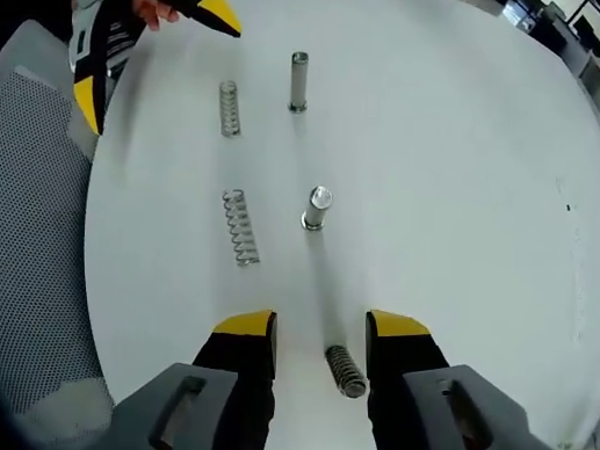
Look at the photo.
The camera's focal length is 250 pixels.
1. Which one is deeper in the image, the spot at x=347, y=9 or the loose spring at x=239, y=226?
The spot at x=347, y=9.
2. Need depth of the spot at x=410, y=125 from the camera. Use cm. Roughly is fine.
20 cm.
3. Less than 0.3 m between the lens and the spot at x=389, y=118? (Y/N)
Y.
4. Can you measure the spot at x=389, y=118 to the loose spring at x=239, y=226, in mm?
157 mm.
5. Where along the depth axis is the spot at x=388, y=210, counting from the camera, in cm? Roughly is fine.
18 cm.
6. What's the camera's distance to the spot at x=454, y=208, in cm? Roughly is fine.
18 cm.
